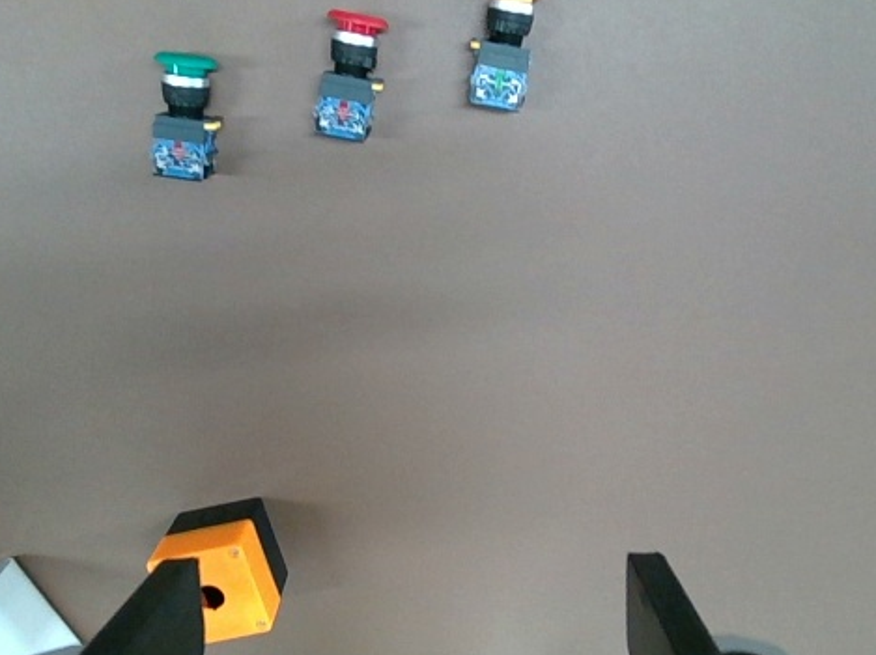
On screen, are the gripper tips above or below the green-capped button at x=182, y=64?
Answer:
below
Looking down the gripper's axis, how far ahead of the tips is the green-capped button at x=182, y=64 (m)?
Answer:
0.303 m
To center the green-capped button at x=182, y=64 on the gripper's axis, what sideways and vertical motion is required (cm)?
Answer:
15.9 cm to the left and 17.5 cm up
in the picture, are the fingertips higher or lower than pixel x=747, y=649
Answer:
higher
